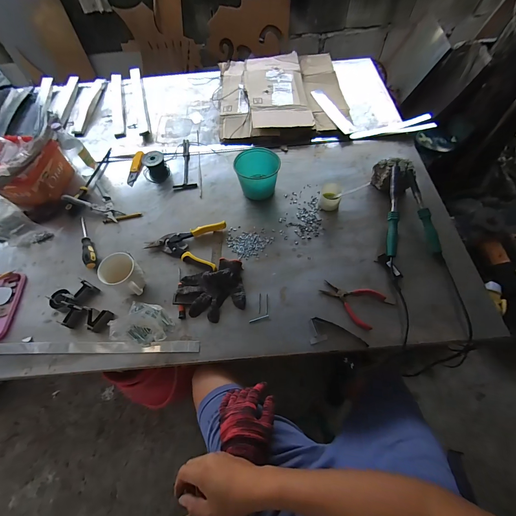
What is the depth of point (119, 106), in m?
1.042
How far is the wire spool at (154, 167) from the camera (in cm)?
87.1
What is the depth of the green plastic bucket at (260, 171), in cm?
79.7
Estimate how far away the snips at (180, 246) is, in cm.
74.6
